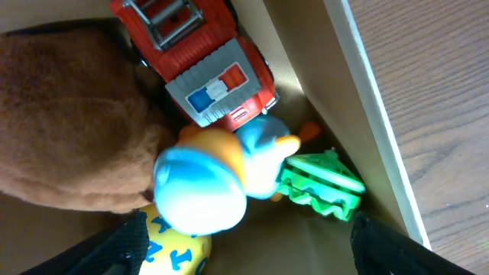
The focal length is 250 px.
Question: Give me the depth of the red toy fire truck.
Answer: The red toy fire truck appears at a camera distance of 111 millimeters.

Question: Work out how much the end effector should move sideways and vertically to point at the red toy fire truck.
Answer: Before approaching the red toy fire truck, the arm must first move 16 millimeters left and 54 millimeters up.

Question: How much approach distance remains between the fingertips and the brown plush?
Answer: Along the tool axis, the brown plush sits beyond the tool tip by 28 millimeters.

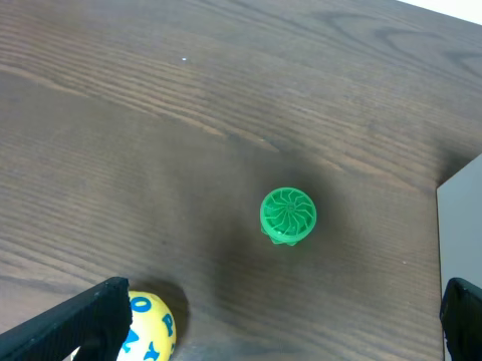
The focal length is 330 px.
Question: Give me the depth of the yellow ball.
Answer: The yellow ball appears at a camera distance of 208 millimeters.

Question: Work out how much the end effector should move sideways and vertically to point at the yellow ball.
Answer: Before approaching the yellow ball, the arm must first move 84 millimeters left and 112 millimeters down.

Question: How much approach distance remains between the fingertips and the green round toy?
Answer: Along the tool axis, the green round toy sits beyond the tool tip by 183 millimeters.

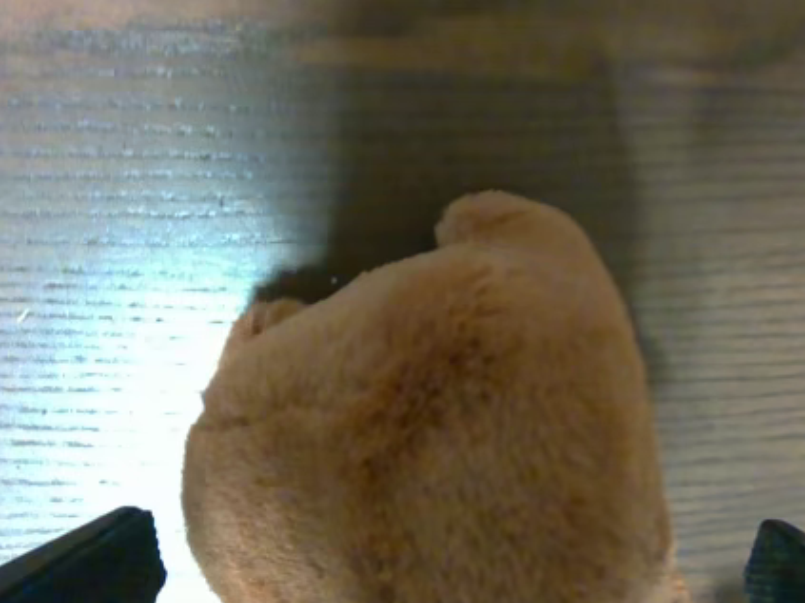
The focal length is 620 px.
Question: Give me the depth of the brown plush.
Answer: The brown plush appears at a camera distance of 83 millimeters.

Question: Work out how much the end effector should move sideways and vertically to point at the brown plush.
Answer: Before approaching the brown plush, the arm must first move 1 millimeter left and 13 millimeters up.

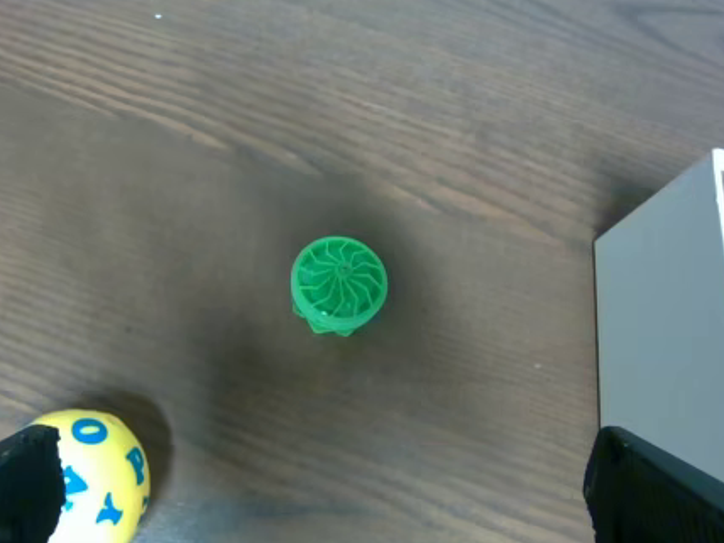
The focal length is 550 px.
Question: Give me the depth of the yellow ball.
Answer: The yellow ball appears at a camera distance of 211 millimeters.

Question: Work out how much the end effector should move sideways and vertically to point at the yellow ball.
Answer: Before approaching the yellow ball, the arm must first move 82 millimeters left and 91 millimeters down.

